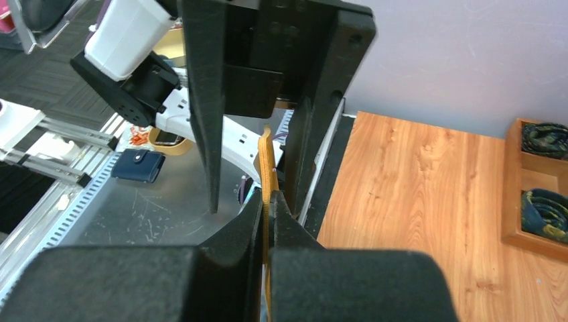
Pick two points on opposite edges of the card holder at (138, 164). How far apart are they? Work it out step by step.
Real span ≈ 7.7 cm
Opposite edges: (135, 181), (140, 149)
Span in pixels = √((140 − 135)² + (181 − 149)²) = 32 px
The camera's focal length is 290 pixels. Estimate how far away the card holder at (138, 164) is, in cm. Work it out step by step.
Depth = focal length × real span ÷ span in pixels = 290 × 7.7 ÷ 32 = 69.8 cm
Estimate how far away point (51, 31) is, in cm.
39.5
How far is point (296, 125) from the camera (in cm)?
19.5
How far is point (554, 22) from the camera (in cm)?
44.6
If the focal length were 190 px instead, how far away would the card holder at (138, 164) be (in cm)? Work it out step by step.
Depth = focal length × real span ÷ span in pixels = 190 × 7.7 ÷ 32 = 45.7 cm
